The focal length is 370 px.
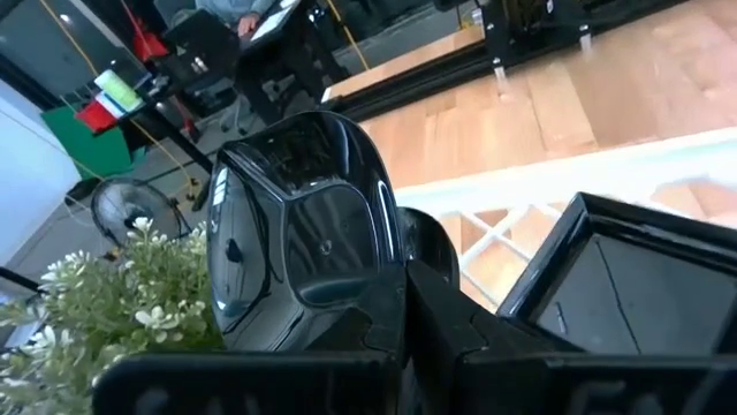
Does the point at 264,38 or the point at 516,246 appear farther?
the point at 264,38

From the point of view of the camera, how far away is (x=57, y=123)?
361.0cm

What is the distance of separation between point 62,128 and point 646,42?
4.686 m

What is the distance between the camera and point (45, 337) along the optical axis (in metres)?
0.198

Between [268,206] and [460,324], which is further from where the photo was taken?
[268,206]

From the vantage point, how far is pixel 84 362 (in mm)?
192

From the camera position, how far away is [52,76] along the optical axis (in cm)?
383.9

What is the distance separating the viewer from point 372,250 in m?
0.130

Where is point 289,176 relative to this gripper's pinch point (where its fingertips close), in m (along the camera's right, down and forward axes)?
(-0.042, -0.032, 0.036)

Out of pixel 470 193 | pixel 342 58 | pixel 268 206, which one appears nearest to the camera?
pixel 268 206

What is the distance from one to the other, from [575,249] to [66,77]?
513.5 cm

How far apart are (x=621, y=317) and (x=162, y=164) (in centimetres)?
448.6

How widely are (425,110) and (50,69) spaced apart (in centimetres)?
487.7

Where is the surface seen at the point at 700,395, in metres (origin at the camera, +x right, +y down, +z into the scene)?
(0.031, 0.018, 0.035)

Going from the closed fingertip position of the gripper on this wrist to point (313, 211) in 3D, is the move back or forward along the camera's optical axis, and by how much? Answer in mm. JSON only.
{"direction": "forward", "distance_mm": 32}

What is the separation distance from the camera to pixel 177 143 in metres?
3.004

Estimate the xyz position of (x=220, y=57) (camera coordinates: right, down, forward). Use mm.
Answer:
(-829, -844, 2028)

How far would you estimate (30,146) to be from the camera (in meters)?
3.813

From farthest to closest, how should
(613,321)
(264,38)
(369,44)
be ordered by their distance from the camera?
(369,44), (264,38), (613,321)

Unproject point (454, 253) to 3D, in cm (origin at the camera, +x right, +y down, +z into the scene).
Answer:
(3.4, 1.7, 15.2)

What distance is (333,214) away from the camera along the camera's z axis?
0.455 feet

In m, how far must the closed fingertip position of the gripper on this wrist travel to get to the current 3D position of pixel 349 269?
0.029

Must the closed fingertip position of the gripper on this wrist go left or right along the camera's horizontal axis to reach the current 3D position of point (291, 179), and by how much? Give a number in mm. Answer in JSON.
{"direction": "left", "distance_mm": 41}

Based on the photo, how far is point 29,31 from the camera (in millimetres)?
3595

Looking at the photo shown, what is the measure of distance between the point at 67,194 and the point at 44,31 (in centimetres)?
163.4

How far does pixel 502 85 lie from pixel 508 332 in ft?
1.649
